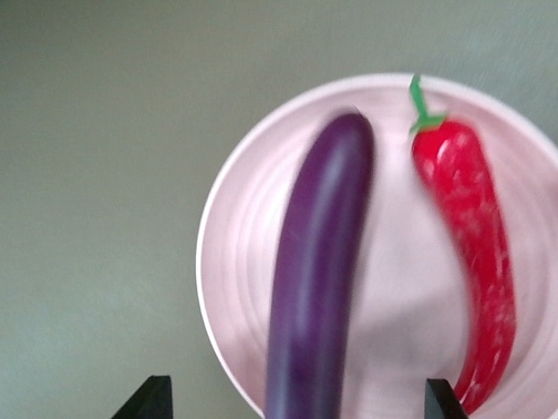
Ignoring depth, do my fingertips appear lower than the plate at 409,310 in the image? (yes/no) Yes.
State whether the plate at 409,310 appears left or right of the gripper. The answer is right.
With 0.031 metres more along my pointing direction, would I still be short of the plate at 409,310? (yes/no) Yes.
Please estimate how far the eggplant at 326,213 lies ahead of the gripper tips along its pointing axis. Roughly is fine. 3 centimetres along the approach axis.
